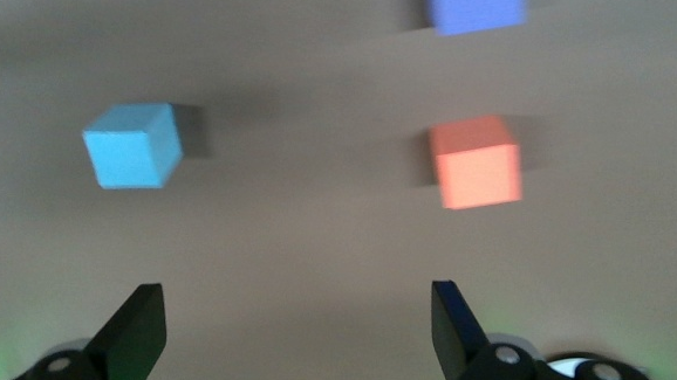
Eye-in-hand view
**Question:** If the blue block at 134,149 stays put, which way does the orange block at 474,151 go to reach it, right or left?
**Answer:** left

**Question:** Would the gripper's fingertips be past the blue block at 134,149 after a 20 inches push forward?
**Answer:** yes

**Question:** would the gripper's fingertips end up beyond the orange block at 474,151 after going 4 inches forward?
**Answer:** no

